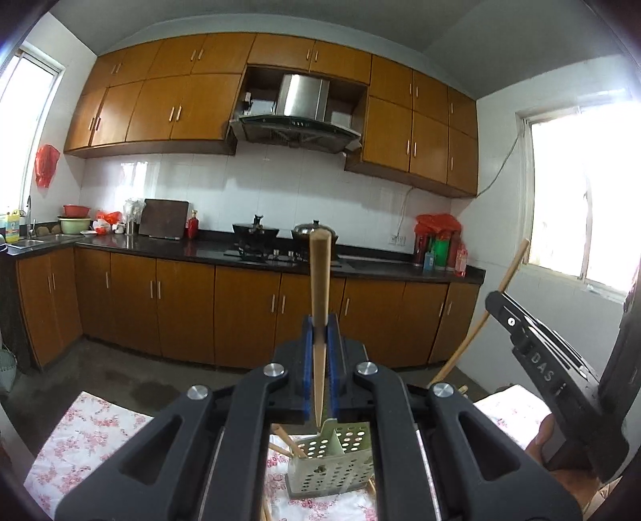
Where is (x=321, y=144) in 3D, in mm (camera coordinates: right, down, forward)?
(21, -870, 1692)

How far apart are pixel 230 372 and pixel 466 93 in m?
3.105

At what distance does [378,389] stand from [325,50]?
2.053 meters

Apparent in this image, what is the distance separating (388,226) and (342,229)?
16.47 inches

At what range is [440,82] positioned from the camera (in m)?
1.537

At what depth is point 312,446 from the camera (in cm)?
27.4

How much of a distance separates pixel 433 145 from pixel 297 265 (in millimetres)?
1396

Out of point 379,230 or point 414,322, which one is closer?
point 414,322

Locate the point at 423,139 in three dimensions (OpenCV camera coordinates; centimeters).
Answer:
(79.6, -93.4, 159.5)

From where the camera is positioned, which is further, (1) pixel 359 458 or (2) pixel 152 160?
(2) pixel 152 160

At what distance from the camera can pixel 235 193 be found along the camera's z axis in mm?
1774

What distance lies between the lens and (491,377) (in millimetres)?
1383

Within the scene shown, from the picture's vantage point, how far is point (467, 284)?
64.30 inches

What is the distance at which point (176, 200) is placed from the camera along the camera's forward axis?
5.412ft

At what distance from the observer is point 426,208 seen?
208.5 centimetres

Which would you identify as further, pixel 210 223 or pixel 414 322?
pixel 210 223

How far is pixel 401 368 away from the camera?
5.579 feet

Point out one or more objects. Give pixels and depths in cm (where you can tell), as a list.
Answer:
- floral tablecloth (88, 441)
- table stand brown kitchen cabinets (180, 313): 128.4 cm
- pale green perforated utensil holder (335, 461): 22.4 cm
- long bamboo chopstick (319, 281)
- pot (304, 230)
